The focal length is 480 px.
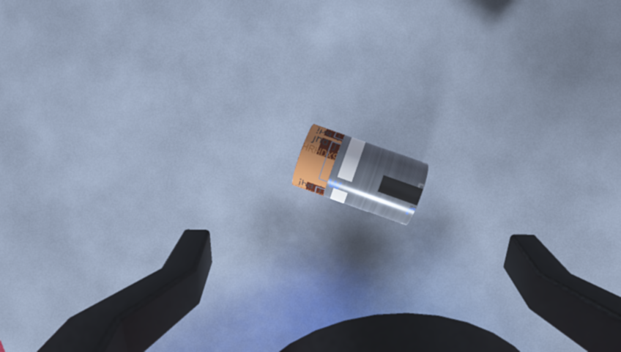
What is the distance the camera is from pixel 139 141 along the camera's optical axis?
0.270 meters

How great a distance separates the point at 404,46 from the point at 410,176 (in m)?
0.077

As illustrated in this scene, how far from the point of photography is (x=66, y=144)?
0.274m

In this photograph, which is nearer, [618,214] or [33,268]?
[618,214]

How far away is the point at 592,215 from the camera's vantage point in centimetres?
25.2

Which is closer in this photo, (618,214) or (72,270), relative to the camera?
(618,214)

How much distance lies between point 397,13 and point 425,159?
80 millimetres

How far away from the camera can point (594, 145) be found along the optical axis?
252mm

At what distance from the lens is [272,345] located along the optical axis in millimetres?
264

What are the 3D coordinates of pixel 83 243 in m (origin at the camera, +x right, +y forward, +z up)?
(-0.128, 0.273, -0.038)

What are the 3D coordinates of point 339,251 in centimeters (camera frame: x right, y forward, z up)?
(1.6, 26.2, -4.1)

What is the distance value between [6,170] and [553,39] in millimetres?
310

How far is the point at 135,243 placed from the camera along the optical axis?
27.0 centimetres

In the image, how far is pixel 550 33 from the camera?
254 mm

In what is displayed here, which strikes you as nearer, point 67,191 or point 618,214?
point 618,214

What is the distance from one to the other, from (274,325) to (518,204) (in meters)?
0.146

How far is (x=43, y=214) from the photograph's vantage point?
0.274 metres
